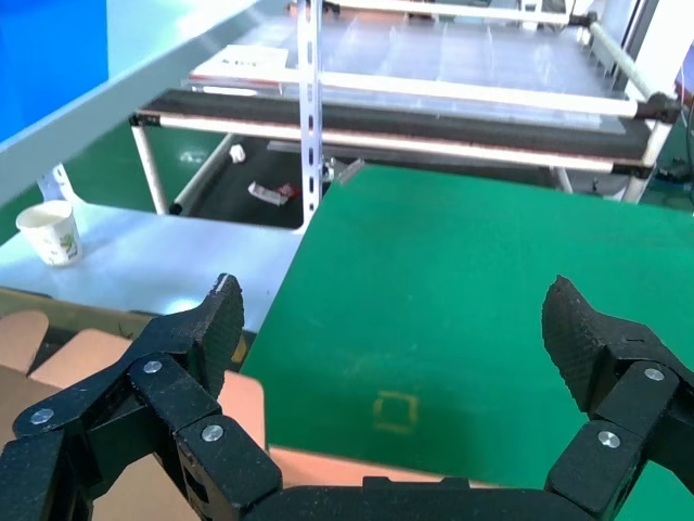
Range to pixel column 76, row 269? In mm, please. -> 723 mm.
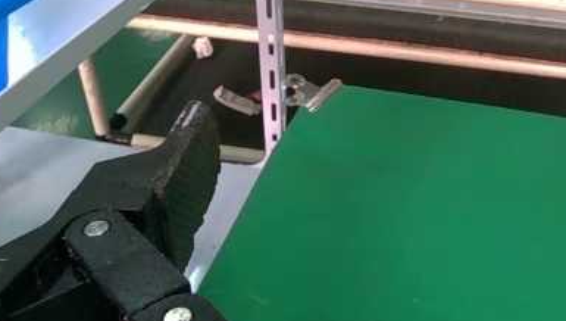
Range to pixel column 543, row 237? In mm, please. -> 600 mm.
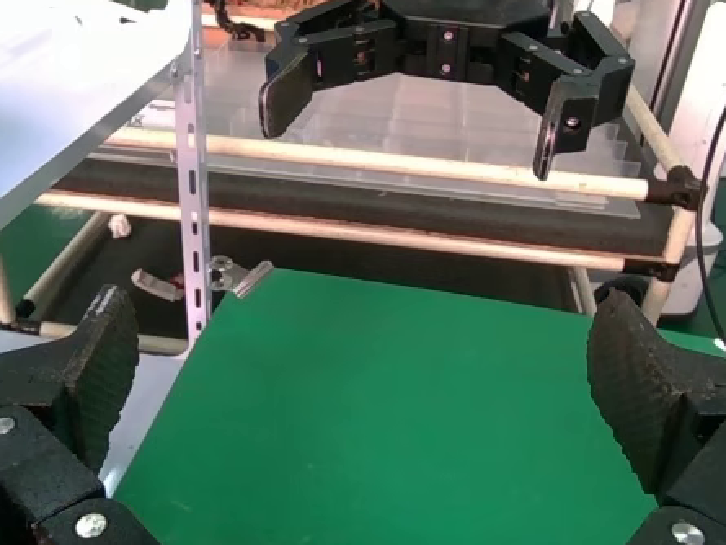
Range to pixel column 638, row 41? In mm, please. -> 2028 mm.
